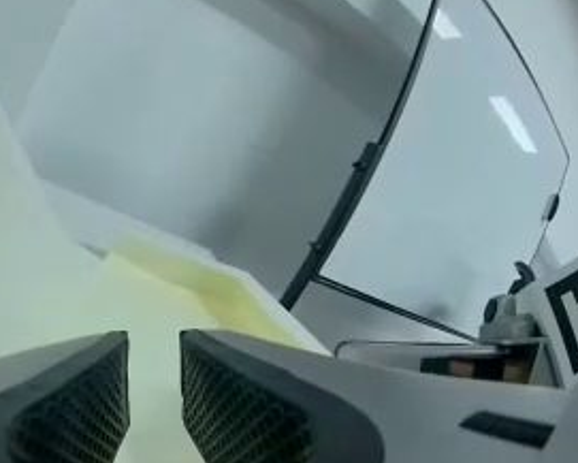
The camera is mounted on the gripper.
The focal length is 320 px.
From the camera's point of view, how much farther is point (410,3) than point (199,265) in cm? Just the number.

40.4

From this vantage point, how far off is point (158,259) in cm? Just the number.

41.6

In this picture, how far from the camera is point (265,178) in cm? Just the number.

95.4

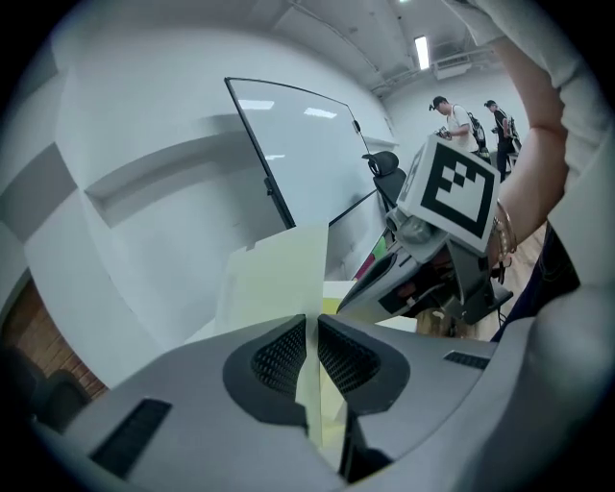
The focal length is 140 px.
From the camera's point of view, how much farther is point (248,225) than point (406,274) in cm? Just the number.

67.7

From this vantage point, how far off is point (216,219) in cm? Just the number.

66.1

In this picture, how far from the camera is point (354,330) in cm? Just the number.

7.7

